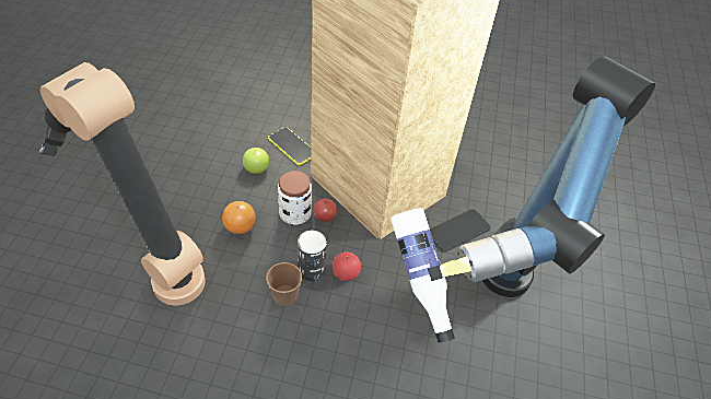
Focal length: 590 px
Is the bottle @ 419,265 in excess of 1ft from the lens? Yep
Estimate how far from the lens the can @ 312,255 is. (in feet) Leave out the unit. 4.4
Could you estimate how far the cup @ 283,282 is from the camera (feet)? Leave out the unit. 4.6
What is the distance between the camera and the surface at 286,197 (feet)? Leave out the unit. 4.8
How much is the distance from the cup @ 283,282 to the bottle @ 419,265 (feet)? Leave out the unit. 1.5
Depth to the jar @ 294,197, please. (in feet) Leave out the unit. 4.7
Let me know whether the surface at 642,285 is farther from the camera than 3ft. Yep
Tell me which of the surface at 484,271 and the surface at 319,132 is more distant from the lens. surface at 319,132
